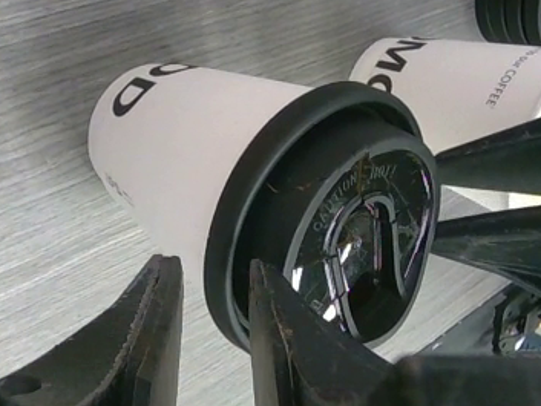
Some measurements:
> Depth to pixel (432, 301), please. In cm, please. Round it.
50 cm
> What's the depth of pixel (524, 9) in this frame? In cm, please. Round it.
36 cm
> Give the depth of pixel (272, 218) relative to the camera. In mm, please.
155 mm
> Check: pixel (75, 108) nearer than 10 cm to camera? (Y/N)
N
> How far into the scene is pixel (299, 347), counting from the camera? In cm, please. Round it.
9 cm
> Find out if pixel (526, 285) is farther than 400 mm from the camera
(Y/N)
N
